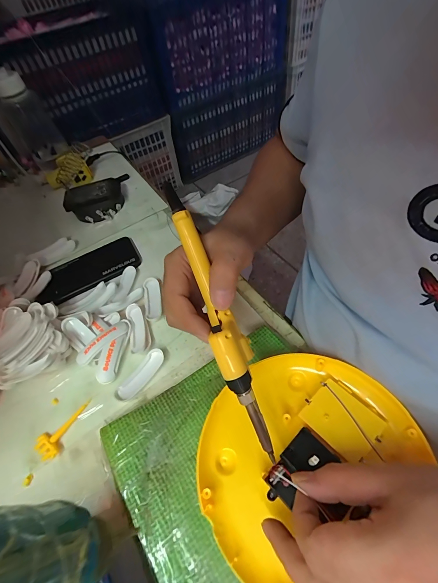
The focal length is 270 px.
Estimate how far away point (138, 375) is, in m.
0.318
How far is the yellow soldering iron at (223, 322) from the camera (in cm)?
22.0
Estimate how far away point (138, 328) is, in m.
0.352
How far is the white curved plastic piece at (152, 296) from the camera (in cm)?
38.6
